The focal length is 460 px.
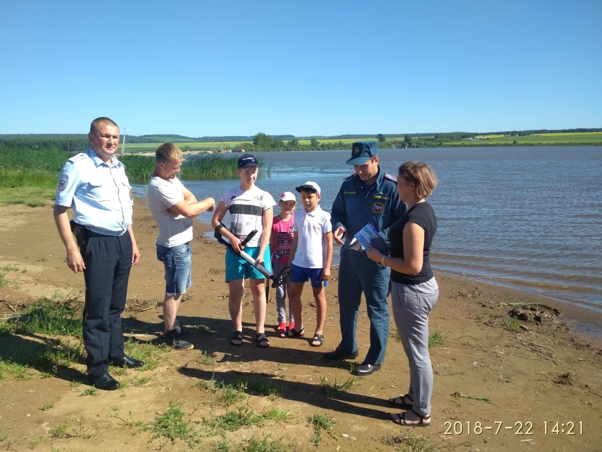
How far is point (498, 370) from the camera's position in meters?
4.74

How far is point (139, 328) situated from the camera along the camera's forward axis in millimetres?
5414

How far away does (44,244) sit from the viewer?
31.8ft

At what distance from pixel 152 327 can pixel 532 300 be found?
6.09 metres

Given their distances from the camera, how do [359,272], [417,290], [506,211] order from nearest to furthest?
[417,290] → [359,272] → [506,211]

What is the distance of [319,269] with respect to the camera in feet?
16.5

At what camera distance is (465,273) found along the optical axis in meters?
9.71

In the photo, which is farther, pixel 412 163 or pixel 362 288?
pixel 362 288

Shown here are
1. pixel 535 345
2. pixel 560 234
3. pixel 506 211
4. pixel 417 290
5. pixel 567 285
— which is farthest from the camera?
pixel 506 211

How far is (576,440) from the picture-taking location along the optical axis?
352 cm

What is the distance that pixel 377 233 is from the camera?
12.4 ft

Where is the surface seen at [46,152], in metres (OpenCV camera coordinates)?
(-18.52, -5.33, 33.69)

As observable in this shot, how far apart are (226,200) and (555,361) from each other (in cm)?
399

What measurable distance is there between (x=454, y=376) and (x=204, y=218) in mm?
13933

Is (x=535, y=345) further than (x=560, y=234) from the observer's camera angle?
No

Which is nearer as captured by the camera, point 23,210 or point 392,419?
point 392,419

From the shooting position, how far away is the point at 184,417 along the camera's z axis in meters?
3.41

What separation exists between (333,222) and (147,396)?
2299mm

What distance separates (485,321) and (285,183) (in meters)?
26.8

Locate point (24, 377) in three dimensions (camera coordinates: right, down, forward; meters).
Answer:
(-2.31, 1.26, 3.85)

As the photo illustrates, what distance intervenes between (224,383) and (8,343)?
88.3 inches

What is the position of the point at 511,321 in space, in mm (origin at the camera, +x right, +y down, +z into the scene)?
(2898, 1308, 6355)

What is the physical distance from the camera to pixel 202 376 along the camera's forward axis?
4.18 m
